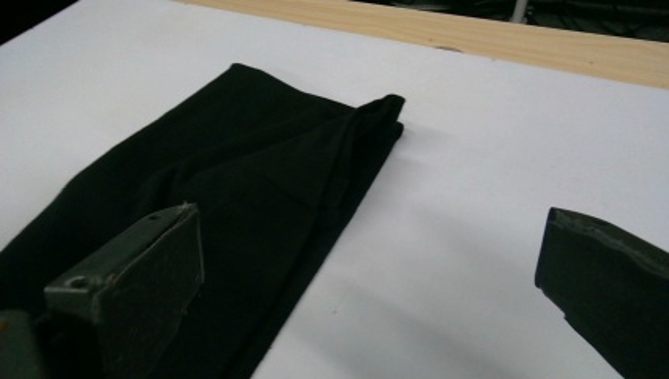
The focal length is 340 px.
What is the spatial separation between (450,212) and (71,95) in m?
0.401

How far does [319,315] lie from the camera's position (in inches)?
7.23

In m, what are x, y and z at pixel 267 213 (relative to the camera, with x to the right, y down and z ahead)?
(-0.039, 0.014, 0.202)

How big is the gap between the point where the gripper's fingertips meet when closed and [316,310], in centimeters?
9.6

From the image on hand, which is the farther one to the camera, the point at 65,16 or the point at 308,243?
the point at 65,16

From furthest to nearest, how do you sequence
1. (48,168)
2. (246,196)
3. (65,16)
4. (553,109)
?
(65,16)
(48,168)
(553,109)
(246,196)

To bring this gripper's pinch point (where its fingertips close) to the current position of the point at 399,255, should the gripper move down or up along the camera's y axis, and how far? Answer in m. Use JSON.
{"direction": "down", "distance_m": 0.031}

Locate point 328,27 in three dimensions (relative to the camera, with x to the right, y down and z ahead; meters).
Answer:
(-0.006, -0.191, 0.403)

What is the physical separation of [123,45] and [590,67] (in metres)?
0.497

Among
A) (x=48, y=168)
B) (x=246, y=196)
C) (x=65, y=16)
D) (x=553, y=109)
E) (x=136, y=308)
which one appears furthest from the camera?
(x=65, y=16)

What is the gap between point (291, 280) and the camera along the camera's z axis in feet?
0.642

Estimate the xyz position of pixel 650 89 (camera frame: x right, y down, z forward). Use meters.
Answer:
(0.219, -0.069, 0.236)

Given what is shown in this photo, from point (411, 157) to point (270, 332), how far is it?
142 mm

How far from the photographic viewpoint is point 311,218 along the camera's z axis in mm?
195

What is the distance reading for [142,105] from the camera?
330mm

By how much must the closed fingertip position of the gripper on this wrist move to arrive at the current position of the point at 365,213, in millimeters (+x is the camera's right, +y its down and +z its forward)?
(11, 9, 104)

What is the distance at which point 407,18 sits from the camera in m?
0.387

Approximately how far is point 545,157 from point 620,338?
0.577ft

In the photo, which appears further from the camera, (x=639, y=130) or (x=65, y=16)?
(x=65, y=16)

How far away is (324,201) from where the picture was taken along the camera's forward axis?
194mm

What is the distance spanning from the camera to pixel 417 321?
0.173 meters

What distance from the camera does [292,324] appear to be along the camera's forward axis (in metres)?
0.183

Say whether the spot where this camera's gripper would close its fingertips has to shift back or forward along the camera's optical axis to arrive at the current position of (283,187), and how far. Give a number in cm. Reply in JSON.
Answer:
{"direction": "forward", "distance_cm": 8.7}

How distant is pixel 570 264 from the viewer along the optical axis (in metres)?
0.079

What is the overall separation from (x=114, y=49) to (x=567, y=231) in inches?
19.53

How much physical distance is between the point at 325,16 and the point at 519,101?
10.52 inches

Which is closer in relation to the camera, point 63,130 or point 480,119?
point 480,119
